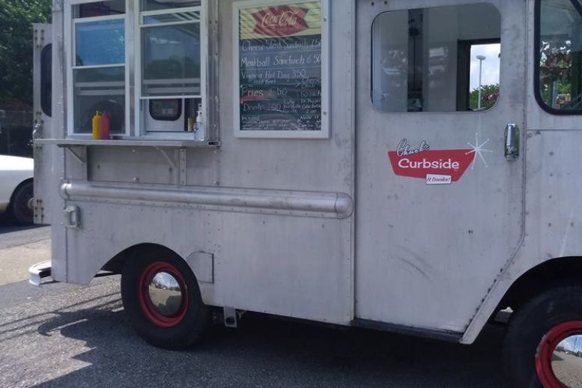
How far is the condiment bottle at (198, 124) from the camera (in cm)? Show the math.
Edges: (200, 103), (200, 140)
True size ≈ 25.8 cm
Apparent size = 140 − 103 = 37 px
Focal length ≈ 660 px
Depth = focal length × true size ÷ apparent size = 660 × 25.8 ÷ 37 = 460.2 cm
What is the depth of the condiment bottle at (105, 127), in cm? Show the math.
Edges: (104, 112), (104, 139)
True size ≈ 20.1 cm
Apparent size = 139 − 112 = 27 px
Depth = focal length × true size ÷ apparent size = 660 × 20.1 ÷ 27 = 491.3 cm
